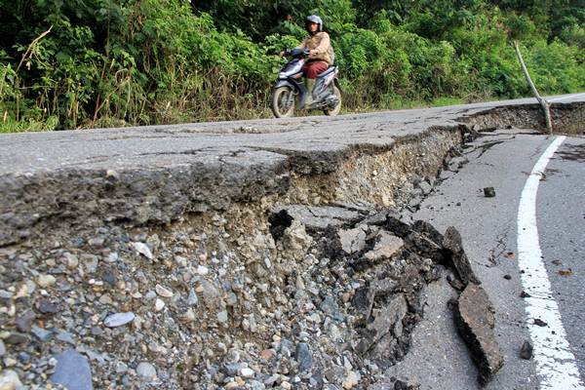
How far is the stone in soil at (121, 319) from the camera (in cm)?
183.6
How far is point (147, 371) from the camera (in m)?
1.777
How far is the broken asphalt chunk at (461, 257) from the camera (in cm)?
320.1
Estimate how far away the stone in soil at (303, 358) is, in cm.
219.7
